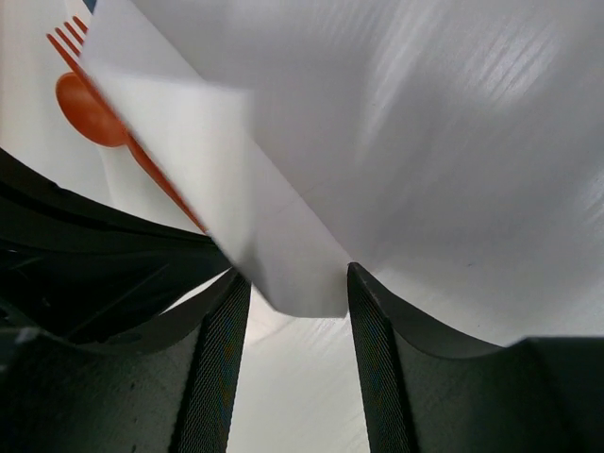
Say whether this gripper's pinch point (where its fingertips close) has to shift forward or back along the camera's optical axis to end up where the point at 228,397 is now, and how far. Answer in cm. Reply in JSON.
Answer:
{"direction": "back", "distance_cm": 3.6}

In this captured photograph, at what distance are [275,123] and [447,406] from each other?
126mm

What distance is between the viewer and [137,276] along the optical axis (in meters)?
0.15

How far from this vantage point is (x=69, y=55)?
17.4 centimetres

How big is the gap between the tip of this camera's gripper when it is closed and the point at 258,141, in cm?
5.9

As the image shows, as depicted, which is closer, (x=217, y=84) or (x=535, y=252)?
(x=535, y=252)

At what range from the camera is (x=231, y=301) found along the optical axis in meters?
0.12

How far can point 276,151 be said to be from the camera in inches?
6.30

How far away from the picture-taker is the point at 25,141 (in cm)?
28.6

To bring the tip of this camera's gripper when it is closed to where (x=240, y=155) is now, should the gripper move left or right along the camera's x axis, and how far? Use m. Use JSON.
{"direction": "left", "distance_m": 0.024}

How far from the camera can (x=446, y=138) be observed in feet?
0.40

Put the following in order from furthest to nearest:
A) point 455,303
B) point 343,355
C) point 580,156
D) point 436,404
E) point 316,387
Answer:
point 316,387, point 343,355, point 455,303, point 580,156, point 436,404

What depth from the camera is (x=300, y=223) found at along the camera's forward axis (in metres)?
0.16

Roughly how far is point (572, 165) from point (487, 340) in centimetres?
7.2

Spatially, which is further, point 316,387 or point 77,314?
point 316,387

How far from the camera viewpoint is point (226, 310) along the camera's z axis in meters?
0.11

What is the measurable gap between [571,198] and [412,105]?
0.183 ft

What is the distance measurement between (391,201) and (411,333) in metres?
0.07

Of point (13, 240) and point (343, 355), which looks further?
point (343, 355)

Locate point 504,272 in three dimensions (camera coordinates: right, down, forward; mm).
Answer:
(70, 16, 128)

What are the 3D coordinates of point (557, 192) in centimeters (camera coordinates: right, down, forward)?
(7.7, -1.0, 11.1)

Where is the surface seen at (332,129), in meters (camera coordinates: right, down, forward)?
(0.011, -0.037, 0.142)

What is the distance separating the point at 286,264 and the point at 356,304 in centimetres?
3.3

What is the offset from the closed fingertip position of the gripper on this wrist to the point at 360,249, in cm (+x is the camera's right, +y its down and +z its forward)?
(2.7, -0.8, 0.7)

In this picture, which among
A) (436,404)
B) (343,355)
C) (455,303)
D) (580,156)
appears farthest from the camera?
(343,355)

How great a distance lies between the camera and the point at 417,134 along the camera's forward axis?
126mm

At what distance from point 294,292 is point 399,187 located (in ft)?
0.19
